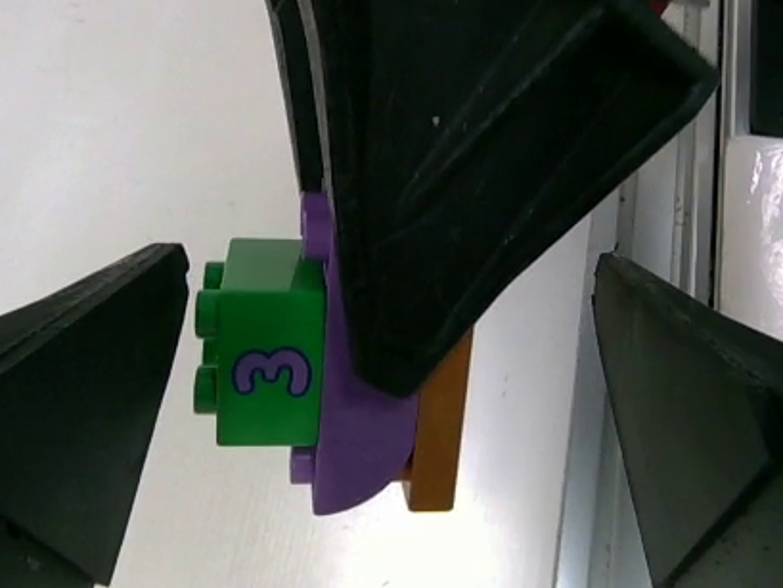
To shift a digital zoom from framing the green lego at (259,307) to framing the brown lego at (429,475), which horizontal direction must the view pan in the image, left or right?
right
To drag the green lego at (259,307) away from the centre of the photo, which way should it be pulled, left or right?
left
